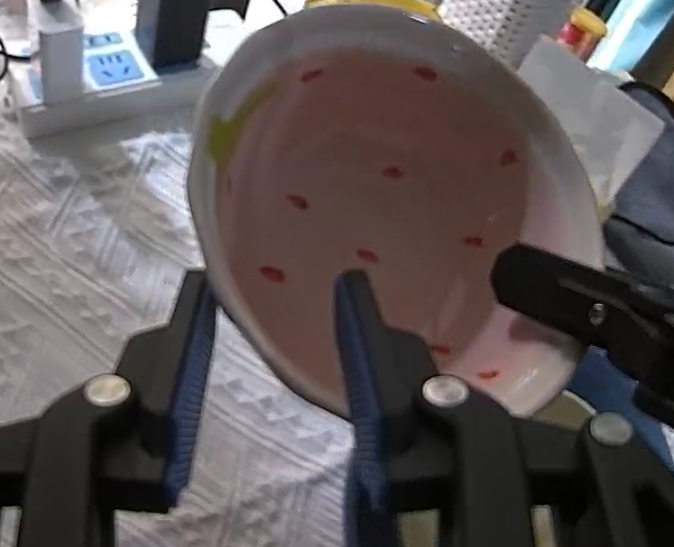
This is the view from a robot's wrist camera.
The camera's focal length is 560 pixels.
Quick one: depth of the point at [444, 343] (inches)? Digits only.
6.5
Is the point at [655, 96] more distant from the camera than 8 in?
yes
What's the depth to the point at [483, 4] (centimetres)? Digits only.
44.5
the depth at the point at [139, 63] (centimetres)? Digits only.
33.4
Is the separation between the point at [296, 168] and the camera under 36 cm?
yes
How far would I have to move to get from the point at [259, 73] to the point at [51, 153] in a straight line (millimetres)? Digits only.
224
